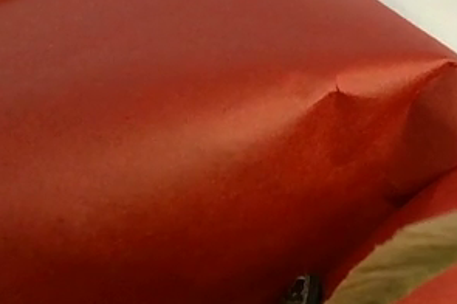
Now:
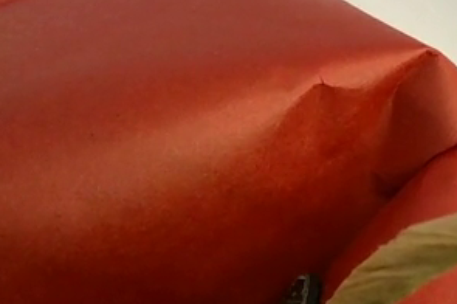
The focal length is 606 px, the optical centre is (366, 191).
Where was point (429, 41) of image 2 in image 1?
out of view
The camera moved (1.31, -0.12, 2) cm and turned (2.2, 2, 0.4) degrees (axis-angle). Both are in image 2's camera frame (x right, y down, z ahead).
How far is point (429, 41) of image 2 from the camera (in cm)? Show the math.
In image 1: out of view, so can't triangulate
Depth by eye ≈ 63.4 cm
